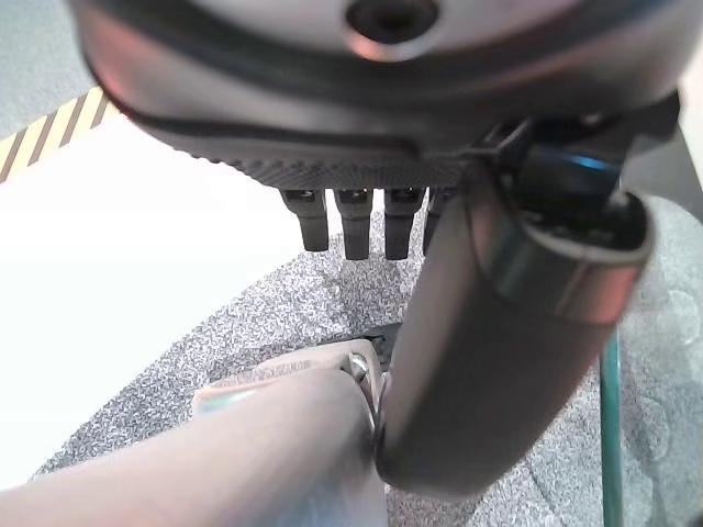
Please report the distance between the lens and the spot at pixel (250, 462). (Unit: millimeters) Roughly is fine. 67
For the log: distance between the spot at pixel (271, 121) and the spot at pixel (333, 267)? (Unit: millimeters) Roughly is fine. 452
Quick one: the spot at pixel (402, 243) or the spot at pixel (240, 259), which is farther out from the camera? spot at pixel (240, 259)
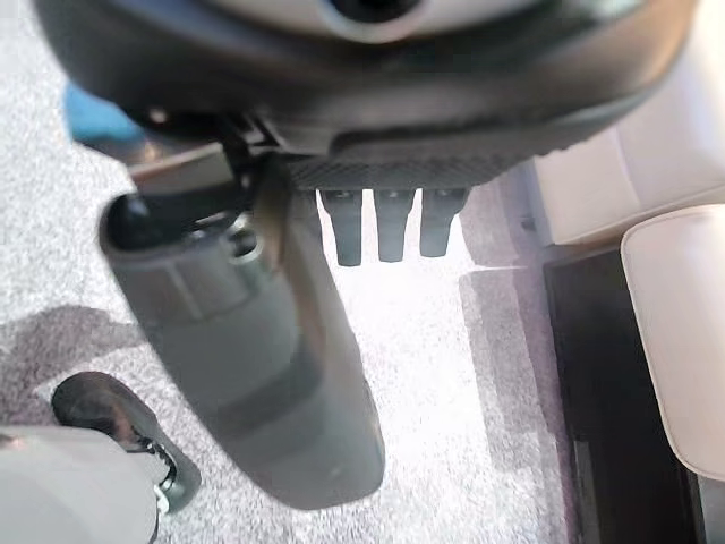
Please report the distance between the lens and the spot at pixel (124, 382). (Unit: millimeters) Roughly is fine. 413
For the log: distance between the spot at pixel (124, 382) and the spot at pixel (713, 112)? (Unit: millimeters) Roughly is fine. 728
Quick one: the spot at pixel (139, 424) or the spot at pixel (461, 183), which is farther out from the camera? spot at pixel (139, 424)
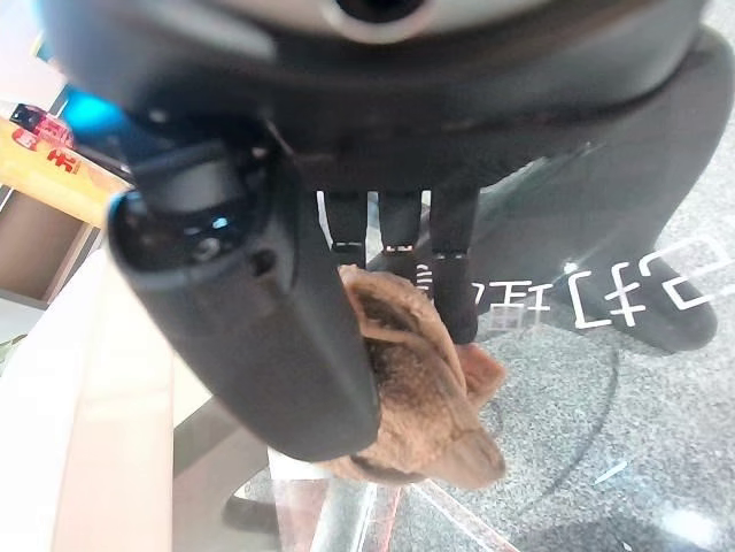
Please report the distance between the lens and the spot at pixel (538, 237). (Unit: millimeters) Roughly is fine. 203
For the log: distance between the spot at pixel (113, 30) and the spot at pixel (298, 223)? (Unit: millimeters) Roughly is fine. 33
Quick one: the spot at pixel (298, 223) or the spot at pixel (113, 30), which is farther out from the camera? spot at pixel (298, 223)
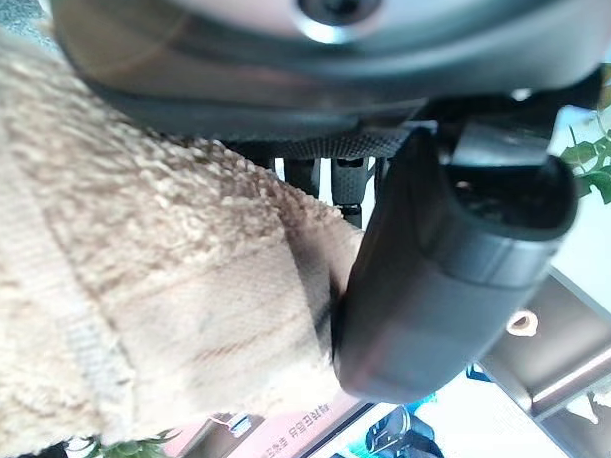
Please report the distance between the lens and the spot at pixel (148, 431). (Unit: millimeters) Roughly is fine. 81
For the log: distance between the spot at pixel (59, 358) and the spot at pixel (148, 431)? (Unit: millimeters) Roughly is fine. 30
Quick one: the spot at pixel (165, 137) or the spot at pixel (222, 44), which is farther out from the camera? spot at pixel (165, 137)
